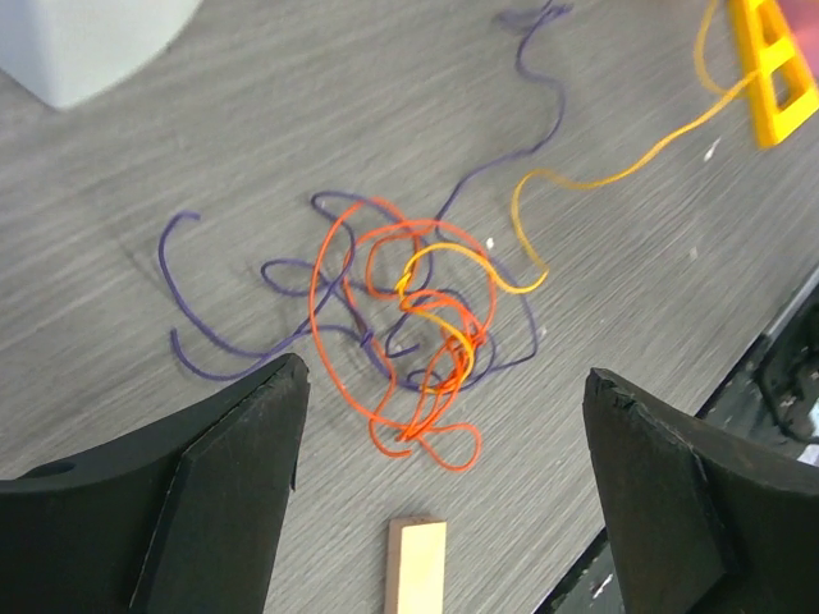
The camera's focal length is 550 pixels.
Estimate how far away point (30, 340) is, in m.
0.198
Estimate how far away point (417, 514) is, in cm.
27.6
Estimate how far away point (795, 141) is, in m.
0.504
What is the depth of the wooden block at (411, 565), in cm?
27.0
